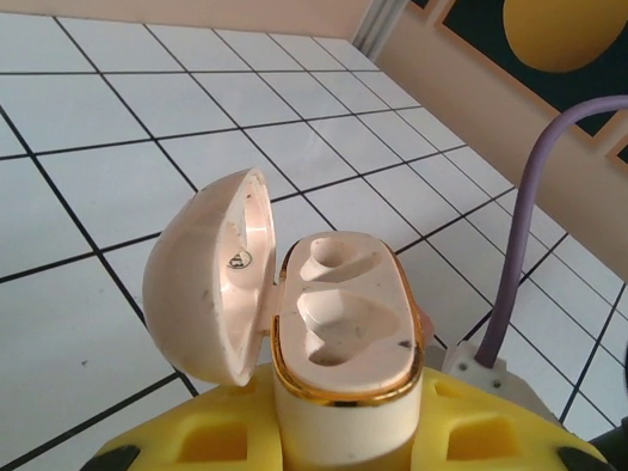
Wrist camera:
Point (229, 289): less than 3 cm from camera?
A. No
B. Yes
A
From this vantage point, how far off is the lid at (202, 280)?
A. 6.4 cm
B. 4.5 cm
A
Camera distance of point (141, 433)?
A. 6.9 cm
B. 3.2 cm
A
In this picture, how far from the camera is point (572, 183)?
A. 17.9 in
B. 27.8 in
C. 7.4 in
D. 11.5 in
B
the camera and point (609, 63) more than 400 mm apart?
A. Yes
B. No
A
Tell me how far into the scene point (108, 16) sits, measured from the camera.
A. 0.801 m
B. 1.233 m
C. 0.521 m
C
